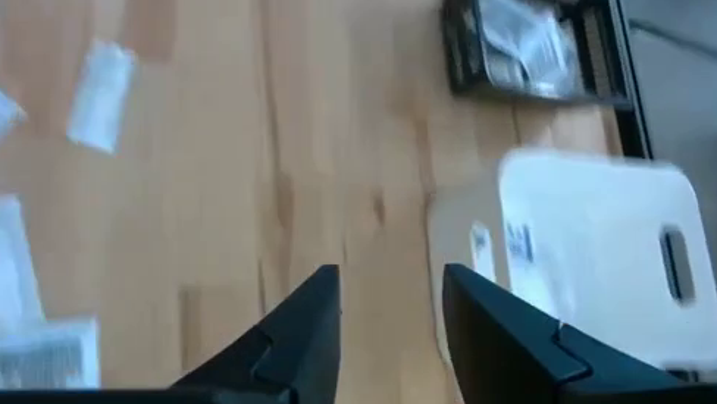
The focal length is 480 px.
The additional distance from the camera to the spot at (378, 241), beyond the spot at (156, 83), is four centimetres.
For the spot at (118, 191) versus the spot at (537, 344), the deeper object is the spot at (118, 191).
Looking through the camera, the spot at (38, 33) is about twenty-five centimetres away.
